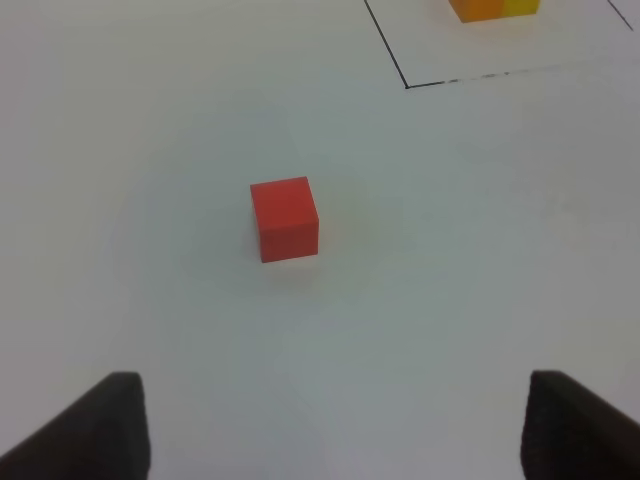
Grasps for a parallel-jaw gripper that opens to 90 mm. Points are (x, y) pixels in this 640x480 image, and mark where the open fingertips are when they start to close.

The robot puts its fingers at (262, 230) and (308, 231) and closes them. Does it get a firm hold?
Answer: No

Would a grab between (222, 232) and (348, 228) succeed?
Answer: Yes

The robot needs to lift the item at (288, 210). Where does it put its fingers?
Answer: [[241, 237], [328, 222]]

